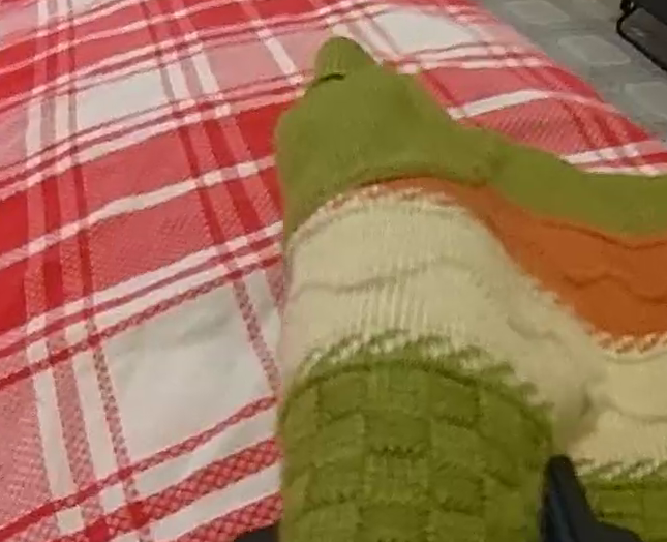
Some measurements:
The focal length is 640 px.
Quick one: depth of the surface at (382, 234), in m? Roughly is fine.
Looks like 0.13 m.
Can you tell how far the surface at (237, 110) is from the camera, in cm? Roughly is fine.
Approximately 26 cm.
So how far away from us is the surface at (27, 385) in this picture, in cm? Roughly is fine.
The camera is 17 cm from the surface at (27, 385).
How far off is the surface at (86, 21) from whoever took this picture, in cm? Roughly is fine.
I'd estimate 35 cm.
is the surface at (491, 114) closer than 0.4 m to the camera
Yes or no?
yes
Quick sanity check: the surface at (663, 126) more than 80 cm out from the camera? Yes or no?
yes
